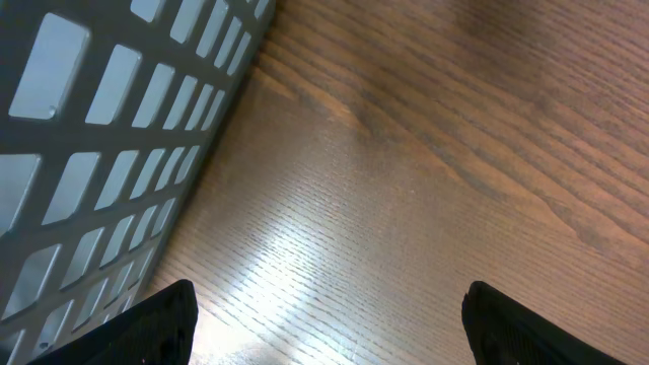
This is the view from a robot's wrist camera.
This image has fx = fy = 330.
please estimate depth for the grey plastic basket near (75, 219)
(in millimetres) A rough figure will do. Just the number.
115
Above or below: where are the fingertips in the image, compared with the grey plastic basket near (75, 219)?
below
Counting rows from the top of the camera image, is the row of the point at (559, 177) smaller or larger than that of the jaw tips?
smaller
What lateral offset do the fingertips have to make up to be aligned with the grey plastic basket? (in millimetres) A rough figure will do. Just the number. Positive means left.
88
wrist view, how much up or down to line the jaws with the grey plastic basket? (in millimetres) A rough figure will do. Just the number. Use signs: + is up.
10
